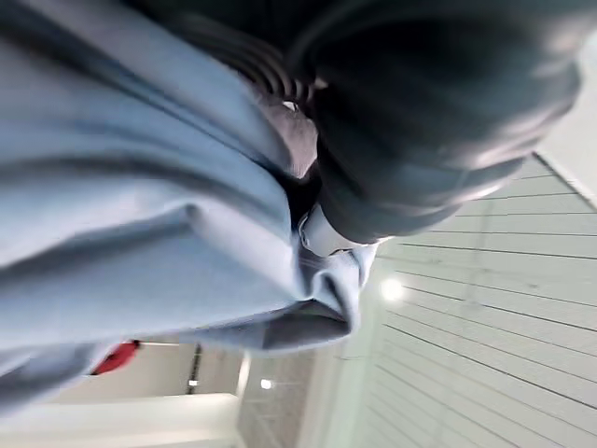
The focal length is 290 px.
In the comparison between the surface at [87, 61] and the surface at [292, 122], the closer to the camera is the surface at [87, 61].
The distance from the camera to the surface at [136, 274] comes out to 9.3 cm.
The depth of the surface at [236, 126] is 9.5 cm.
Measured from the camera, the surface at [118, 334] is 9.6 cm away.
The estimated depth of the surface at [188, 144] from the camera is 8.9 cm.
